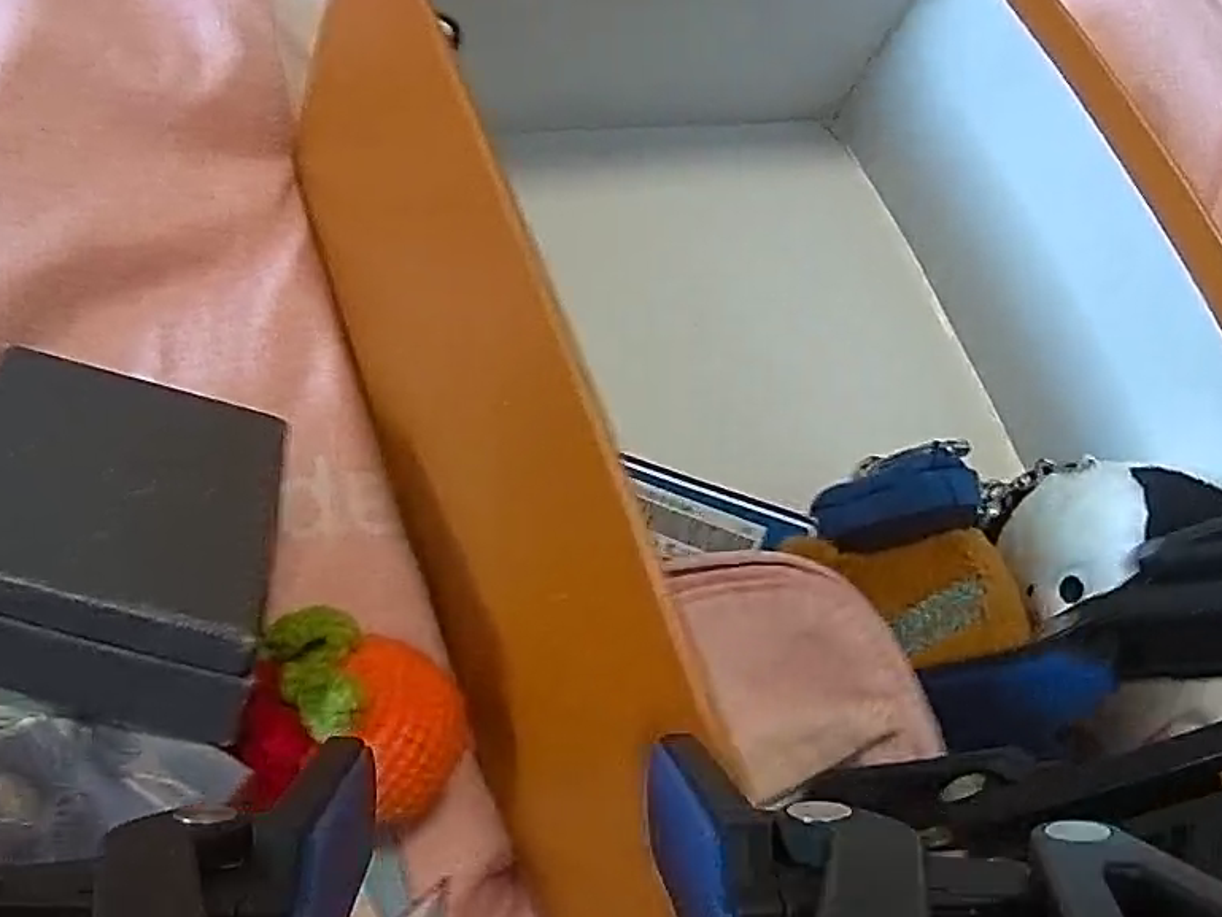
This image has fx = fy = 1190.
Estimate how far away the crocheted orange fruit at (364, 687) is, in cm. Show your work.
Physical size ≈ 5.0 cm
Edges: (301, 609), (444, 786)
Size in pixels = √((444 − 301)² + (786 − 609)²) = 228 px
Distance = focal length × physical size / size in pixels = 1190 × 5.0 / 228 = 26.1 cm
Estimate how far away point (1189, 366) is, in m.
0.31
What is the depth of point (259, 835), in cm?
10.9
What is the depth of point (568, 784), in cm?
24.3
